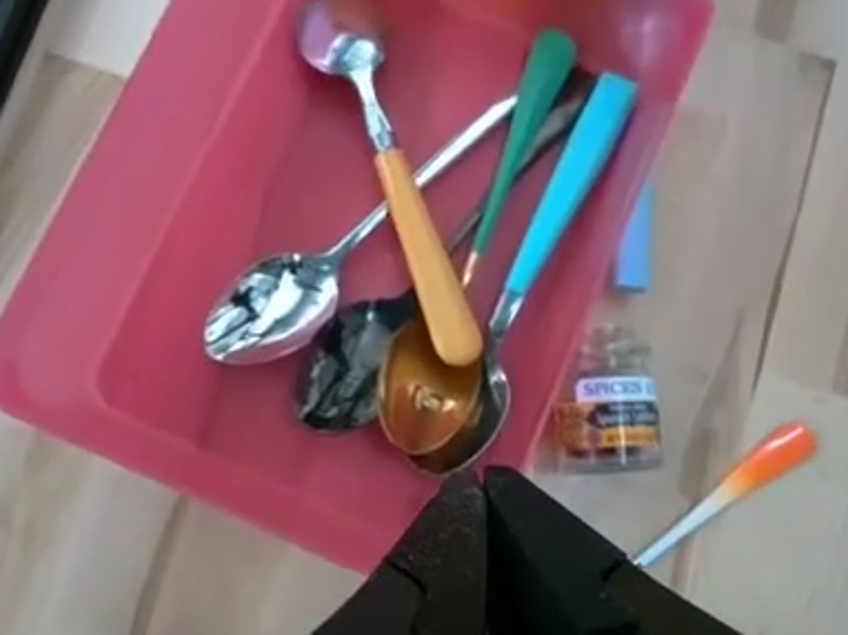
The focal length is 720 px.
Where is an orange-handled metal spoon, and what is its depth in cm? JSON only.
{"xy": [782, 454], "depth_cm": 31.1}
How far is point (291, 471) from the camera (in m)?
0.306
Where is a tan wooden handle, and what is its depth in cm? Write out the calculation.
Location: (456, 334)
Endpoints: (394, 150), (465, 365)
Size in pixels = sqrt((465 - 394)^2 + (365 - 150)^2) = 226 px
Physical size ≈ 9.9 cm
Depth = focal length * physical size / size in pixels = 720 * 9.9 / 226 = 31.5 cm
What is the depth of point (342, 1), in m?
0.326
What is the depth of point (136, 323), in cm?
31.3
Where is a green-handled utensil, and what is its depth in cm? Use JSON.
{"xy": [553, 49], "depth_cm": 32.3}
